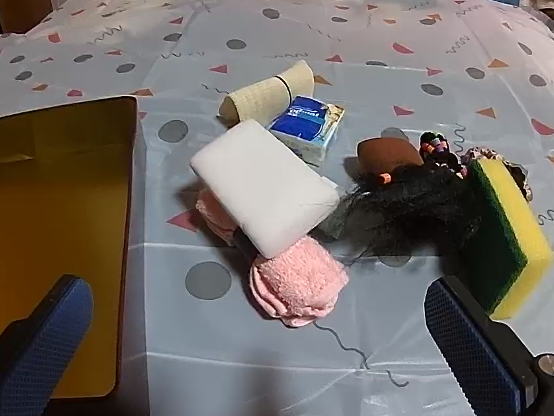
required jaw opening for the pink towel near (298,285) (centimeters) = 6
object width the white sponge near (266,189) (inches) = 2
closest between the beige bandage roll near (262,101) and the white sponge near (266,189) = white sponge
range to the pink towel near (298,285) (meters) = 0.22
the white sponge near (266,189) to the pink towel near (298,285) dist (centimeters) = 6
